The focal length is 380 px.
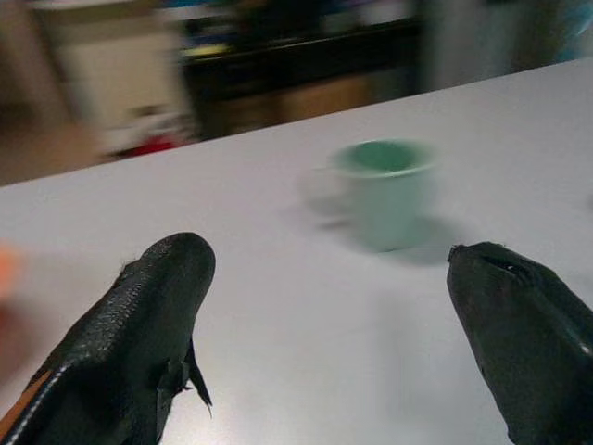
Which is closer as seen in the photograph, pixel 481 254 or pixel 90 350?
pixel 90 350

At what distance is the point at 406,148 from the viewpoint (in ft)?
1.207

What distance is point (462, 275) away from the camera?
0.096 meters

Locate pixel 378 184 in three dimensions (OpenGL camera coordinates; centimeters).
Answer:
(6.7, 3.1, -32.2)

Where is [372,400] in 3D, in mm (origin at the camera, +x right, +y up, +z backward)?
(44, -110, -231)

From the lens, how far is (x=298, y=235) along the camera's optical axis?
1.276ft

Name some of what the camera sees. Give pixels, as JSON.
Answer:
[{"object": "mug", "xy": [383, 191]}]

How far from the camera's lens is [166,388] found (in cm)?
7.2

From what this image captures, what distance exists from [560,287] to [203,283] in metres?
0.076

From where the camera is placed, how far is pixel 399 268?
333 millimetres

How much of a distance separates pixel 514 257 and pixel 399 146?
0.304m

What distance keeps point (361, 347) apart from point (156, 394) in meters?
0.218

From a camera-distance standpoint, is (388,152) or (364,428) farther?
(388,152)

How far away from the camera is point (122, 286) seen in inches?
2.77

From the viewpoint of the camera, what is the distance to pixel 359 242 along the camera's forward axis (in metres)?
0.370

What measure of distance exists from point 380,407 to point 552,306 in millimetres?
185

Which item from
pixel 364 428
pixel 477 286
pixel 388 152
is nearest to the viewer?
pixel 477 286

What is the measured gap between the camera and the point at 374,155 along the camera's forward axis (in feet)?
1.232
